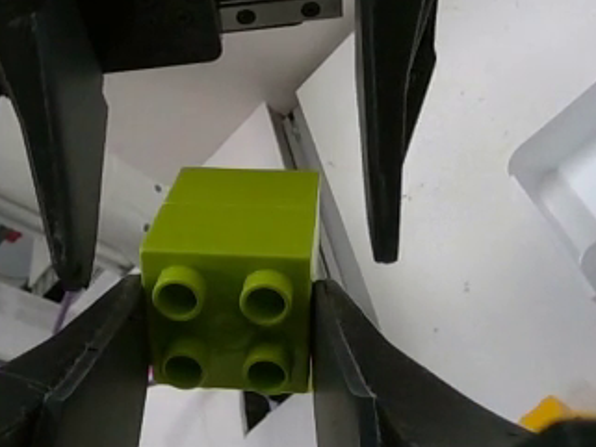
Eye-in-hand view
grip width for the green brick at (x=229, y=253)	3.1 centimeters.
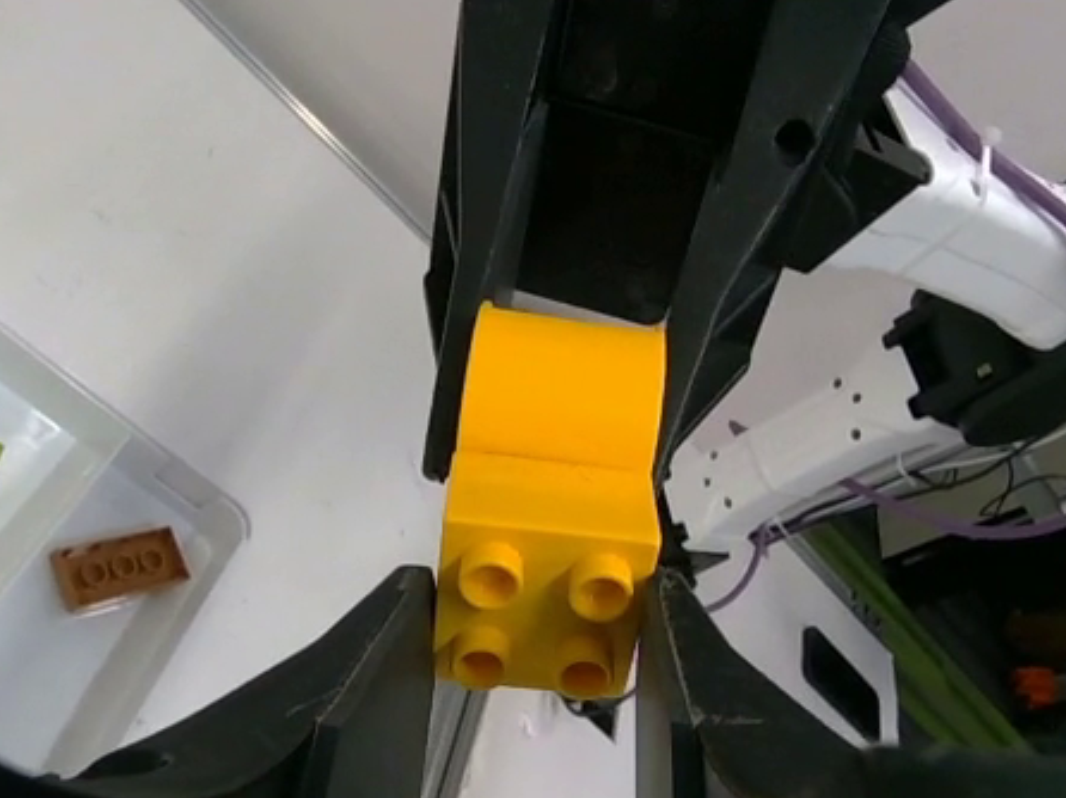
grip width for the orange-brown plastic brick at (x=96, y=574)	3.1 centimeters.
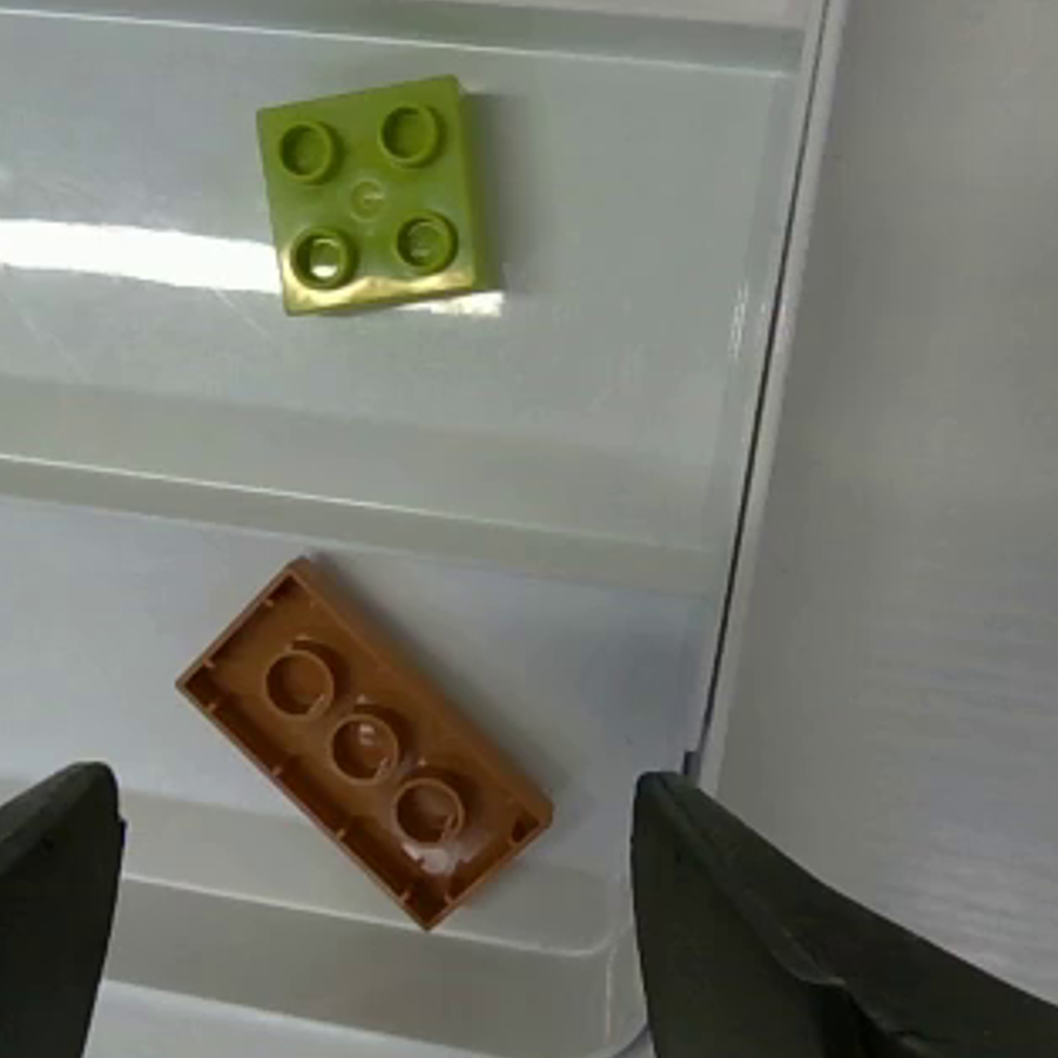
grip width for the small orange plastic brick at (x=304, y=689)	3.3 centimeters.
